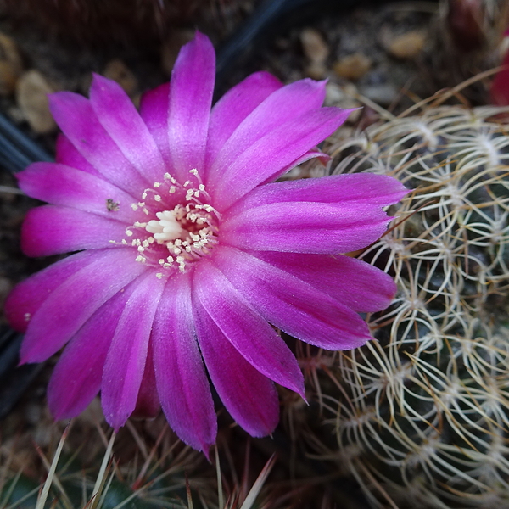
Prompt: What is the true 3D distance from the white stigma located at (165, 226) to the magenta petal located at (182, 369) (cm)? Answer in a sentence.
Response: The 3D distance between the white stigma located at (165, 226) and the magenta petal located at (182, 369) comes to 1.5 cm.

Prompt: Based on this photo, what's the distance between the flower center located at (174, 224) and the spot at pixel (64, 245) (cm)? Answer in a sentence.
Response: The Euclidean distance from the flower center located at (174, 224) to the spot at pixel (64, 245) measures 1.2 cm.

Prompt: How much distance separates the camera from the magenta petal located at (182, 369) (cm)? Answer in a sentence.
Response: The estimated depth of the magenta petal located at (182, 369) from the camera is 7.1 cm.

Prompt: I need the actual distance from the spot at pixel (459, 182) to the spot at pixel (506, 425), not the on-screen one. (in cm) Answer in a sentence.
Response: The distance of the spot at pixel (459, 182) from the spot at pixel (506, 425) is about 2.6 cm.

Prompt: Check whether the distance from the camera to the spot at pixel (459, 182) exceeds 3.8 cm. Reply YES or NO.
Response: YES

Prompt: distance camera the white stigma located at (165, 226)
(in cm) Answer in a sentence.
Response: Judging by eye, the white stigma located at (165, 226) is 7.7 cm from the camera.

